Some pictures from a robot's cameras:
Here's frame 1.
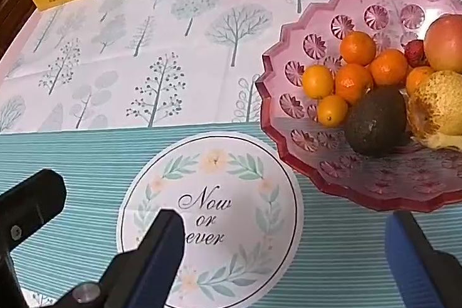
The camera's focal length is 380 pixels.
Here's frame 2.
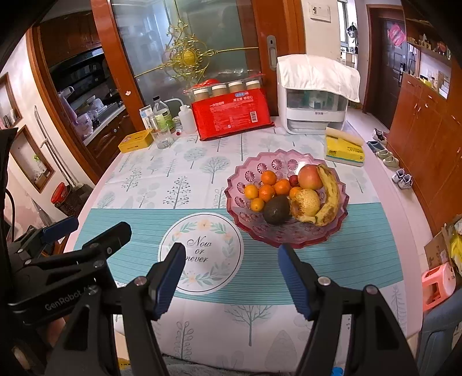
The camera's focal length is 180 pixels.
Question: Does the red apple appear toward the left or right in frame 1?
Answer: right

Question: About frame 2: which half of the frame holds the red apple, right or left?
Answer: right

